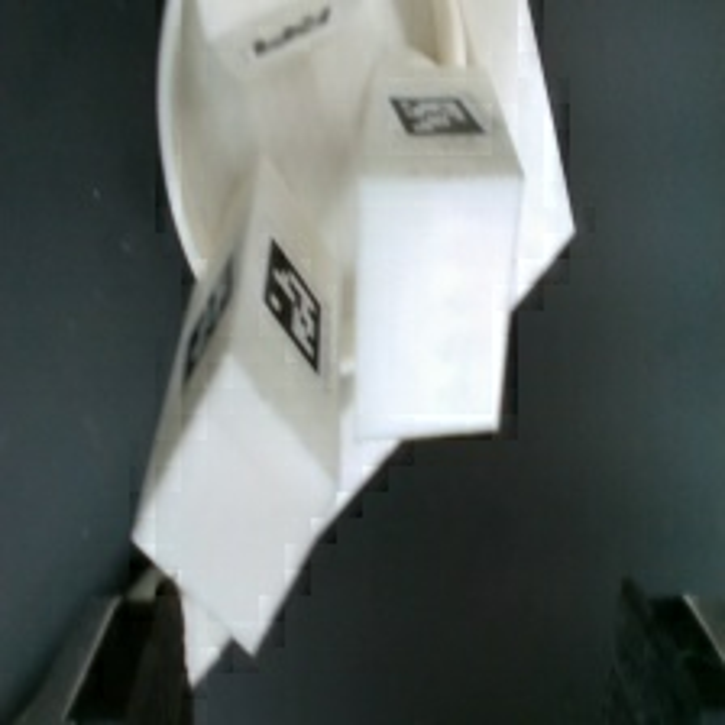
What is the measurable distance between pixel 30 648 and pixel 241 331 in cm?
17.1

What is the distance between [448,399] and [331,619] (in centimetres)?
15.7

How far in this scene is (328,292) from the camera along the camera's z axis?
0.166m

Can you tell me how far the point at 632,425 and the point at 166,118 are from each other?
9.39 inches

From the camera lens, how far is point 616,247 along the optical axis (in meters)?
0.240

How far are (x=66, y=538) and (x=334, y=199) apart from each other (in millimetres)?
137

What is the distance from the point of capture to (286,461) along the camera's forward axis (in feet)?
0.407

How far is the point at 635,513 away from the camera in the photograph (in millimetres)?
286

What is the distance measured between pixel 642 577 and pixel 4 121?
0.332 metres

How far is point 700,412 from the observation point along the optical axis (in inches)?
11.00

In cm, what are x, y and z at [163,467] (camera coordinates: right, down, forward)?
(-4.8, 1.5, 12.0)

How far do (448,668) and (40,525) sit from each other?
7.87 inches

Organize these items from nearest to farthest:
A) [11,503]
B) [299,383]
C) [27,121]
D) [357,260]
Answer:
[357,260]
[299,383]
[27,121]
[11,503]

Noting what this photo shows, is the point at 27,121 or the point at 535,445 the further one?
the point at 535,445

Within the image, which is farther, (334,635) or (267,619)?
(334,635)

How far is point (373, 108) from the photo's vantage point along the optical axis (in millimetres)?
130

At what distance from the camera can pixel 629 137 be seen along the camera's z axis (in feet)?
0.747

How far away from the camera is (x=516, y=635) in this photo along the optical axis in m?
0.288

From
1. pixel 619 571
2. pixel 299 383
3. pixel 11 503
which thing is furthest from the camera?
pixel 619 571

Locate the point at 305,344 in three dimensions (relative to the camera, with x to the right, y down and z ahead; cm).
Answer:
(-1.7, -0.2, 14.3)

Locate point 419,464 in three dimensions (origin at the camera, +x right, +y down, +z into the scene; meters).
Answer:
(0.025, 0.029, 0.244)

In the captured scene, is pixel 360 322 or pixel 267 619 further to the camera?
pixel 267 619

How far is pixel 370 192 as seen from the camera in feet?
0.333
